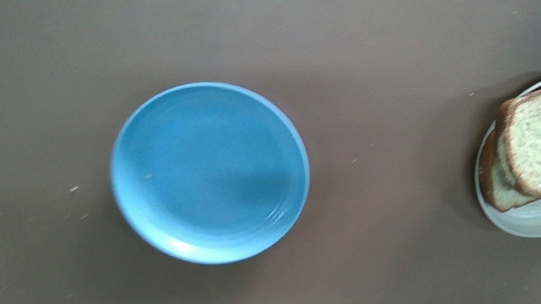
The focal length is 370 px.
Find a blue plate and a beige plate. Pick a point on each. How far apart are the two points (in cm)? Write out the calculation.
Blue plate: at (211, 172), depth ≈ 39.3 cm
Beige plate: at (535, 225), depth ≈ 44.6 cm
Offset across the image ≈ 39.3 cm
Depth offset = 44.6 - 39.3 = 5.3 cm
Distance = √(offset across the image² + depth offset²) = √(39.3² + 5.3²) = 39.7 cm
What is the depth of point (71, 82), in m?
0.353
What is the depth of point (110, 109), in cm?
36.6
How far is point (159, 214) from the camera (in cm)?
40.0
